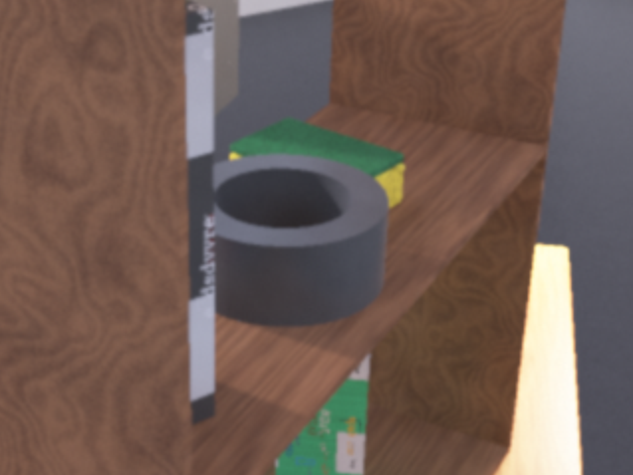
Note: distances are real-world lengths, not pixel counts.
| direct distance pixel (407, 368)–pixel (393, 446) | 62mm. |
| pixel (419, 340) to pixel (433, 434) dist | 77mm. |
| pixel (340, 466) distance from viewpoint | 856mm. |
